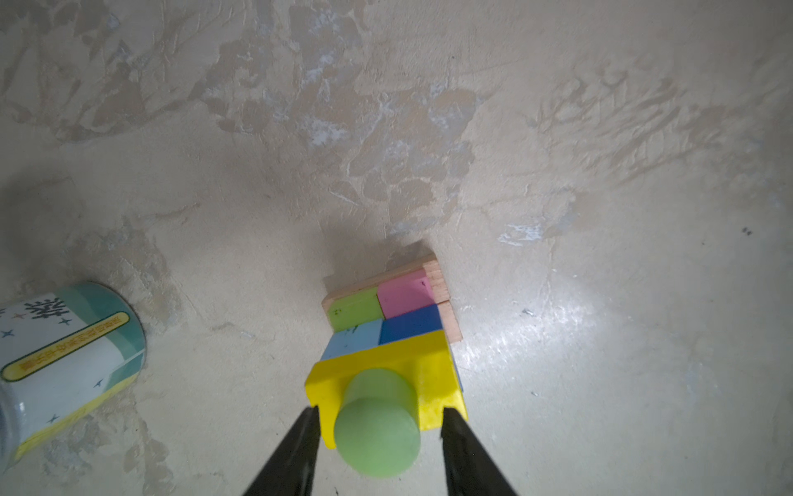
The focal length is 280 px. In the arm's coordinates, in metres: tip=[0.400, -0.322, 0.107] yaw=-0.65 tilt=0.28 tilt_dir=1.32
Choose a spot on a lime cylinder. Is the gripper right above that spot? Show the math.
Lime cylinder: pixel (377, 425)
Where the gripper would land: (379, 396)
Gap right in the image ≈ 0.000 m
Gap up in the image ≈ -0.008 m
Image right, in the arm's axes = (cos(yaw), sin(yaw)) = (cos(-0.65), sin(-0.65)) = (0.796, -0.605)
Image up, in the arm's axes = (-sin(yaw), cos(yaw)) = (0.605, 0.796)
Move = gap right × image right + gap up × image up = 0.000 × (0.796, -0.605) + (-0.008) × (0.605, 0.796) = (-0.005, -0.006) m
New position = tip + move = (0.400, -0.322) + (-0.005, -0.006) = (0.395, -0.328) m
Length of the move = √((-0.005)² + (-0.006)²) = 0.008 m
Lined up (within 0.02 m)? 0.008 < 0.02, so yes
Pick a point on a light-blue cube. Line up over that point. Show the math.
Light-blue cube: pixel (354, 343)
Where the gripper would land: (379, 396)
Gap right in the image ≈ -0.016 m
Gap up in the image ≈ -0.004 m
Image right, in the arm's axes = (cos(yaw), sin(yaw)) = (cos(-0.65), sin(-0.65)) = (0.796, -0.605)
Image up, in the arm's axes = (-sin(yaw), cos(yaw)) = (0.605, 0.796)
Move = gap right × image right + gap up × image up = -0.016 × (0.796, -0.605) + (-0.004) × (0.605, 0.796) = (-0.015, 0.006) m
New position = tip + move = (0.400, -0.322) + (-0.015, 0.006) = (0.385, -0.316) m
Length of the move = √((-0.015)² + 0.006²) = 0.016 m
Already lined up (within 0.02 m)? 0.016 < 0.02, so yes
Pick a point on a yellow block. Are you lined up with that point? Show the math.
Yellow block: pixel (433, 369)
Where the gripper would land: (379, 396)
Gap right in the image ≈ 0.020 m
Gap up in the image ≈ 0.002 m
Image right, in the arm's axes = (cos(yaw), sin(yaw)) = (cos(-0.65), sin(-0.65)) = (0.796, -0.605)
Image up, in the arm's axes = (-sin(yaw), cos(yaw)) = (0.605, 0.796)
Move = gap right × image right + gap up × image up = 0.020 × (0.796, -0.605) + 0.002 × (0.605, 0.796) = (0.017, -0.011) m
New position = tip + move = (0.400, -0.322) + (0.017, -0.011) = (0.417, -0.333) m
Length of the move = √(0.017² + (-0.011)²) = 0.02025 m
Lined up (within 0.02 m)? 0.02025 ≥ 0.02, so no
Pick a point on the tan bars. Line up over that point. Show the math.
Tan bars: pixel (438, 279)
Where the gripper would land: (379, 396)
Gap right in the image ≈ 0.027 m
Gap up in the image ≈ 0.014 m
Image right, in the arm's axes = (cos(yaw), sin(yaw)) = (cos(-0.65), sin(-0.65)) = (0.796, -0.605)
Image up, in the arm's axes = (-sin(yaw), cos(yaw)) = (0.605, 0.796)
Move = gap right × image right + gap up × image up = 0.027 × (0.796, -0.605) + 0.014 × (0.605, 0.796) = (0.030, -0.005) m
New position = tip + move = (0.400, -0.322) + (0.030, -0.005) = (0.430, -0.327) m
Length of the move = √(0.030² + (-0.005)²) = 0.030 m
Already lined up (within 0.02 m)? 0.030 ≥ 0.02, so no
